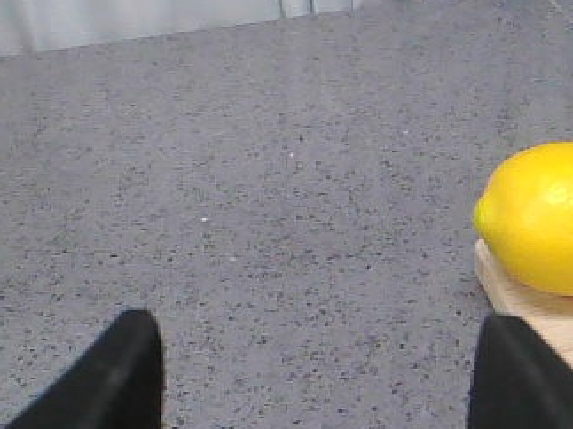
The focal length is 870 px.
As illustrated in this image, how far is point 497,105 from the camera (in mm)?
551

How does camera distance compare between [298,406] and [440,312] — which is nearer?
[298,406]

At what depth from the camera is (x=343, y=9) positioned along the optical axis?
0.690m

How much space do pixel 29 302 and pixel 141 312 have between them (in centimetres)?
35.2

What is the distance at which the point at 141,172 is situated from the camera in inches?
20.86

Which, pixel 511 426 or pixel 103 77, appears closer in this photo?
pixel 511 426

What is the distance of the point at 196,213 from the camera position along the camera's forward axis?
1.610ft

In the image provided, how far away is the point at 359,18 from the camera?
675mm

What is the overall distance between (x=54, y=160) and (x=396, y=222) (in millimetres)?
224

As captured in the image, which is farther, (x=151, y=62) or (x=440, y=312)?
(x=151, y=62)

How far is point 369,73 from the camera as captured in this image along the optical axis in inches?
23.71

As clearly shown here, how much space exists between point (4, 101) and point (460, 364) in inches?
15.32

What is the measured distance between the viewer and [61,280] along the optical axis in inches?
17.93

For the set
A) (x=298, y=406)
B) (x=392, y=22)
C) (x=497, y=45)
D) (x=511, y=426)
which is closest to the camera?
(x=511, y=426)

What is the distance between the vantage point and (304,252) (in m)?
0.453

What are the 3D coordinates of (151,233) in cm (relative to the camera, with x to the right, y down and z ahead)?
(-7.3, 1.0, 48.0)

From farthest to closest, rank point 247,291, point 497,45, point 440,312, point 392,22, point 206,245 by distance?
1. point 392,22
2. point 497,45
3. point 206,245
4. point 247,291
5. point 440,312

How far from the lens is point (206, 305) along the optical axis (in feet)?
1.408

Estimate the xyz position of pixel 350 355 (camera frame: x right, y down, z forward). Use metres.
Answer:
(0.028, 0.062, 0.393)

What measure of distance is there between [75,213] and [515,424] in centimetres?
42.8

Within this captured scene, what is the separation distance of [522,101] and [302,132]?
142 millimetres

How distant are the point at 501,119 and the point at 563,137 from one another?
0.041m

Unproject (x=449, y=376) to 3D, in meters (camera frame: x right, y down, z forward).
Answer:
(0.069, 0.068, 0.377)
